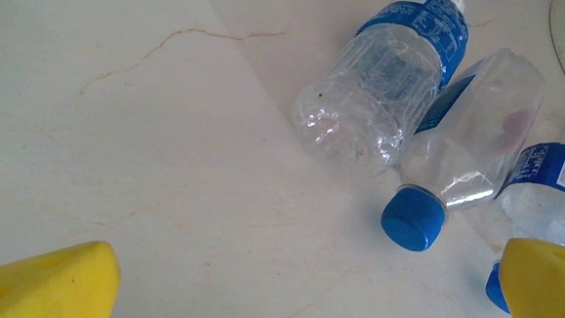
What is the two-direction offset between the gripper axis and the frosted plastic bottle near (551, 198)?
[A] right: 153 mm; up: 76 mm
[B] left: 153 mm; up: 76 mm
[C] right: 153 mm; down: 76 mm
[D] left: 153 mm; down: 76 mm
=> [C] right: 153 mm; down: 76 mm
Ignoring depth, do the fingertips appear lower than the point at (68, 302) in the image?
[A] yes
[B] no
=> [B] no
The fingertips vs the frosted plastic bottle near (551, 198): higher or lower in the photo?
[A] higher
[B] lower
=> [B] lower
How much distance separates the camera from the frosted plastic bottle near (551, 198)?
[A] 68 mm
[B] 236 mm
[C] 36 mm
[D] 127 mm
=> [B] 236 mm
